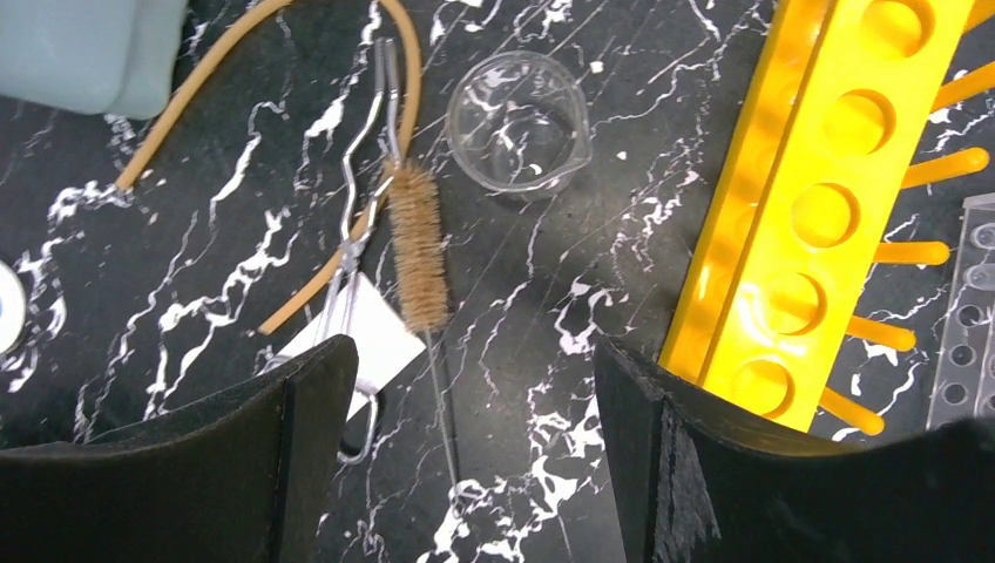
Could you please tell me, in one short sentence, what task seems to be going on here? A gripper seems to be handling or tidying laboratory equipment on a dark marbled surface.
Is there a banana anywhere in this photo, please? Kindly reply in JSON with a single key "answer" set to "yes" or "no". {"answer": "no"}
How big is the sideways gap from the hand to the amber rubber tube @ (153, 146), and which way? Left by 20.4 centimeters.
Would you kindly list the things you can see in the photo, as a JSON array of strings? ["clear glass beaker", "bristle brush", "metal tongs", "tan rubber tube", "yellow rack with round holes and pegs", "grey tray with round wells", "white square piece", "pale blue-grey container", "round white object", "black gripper fingers", "dark marbled surface"]
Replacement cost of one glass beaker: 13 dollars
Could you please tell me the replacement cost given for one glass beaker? 13 dollars
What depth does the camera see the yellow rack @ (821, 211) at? About 17.4 centimeters.
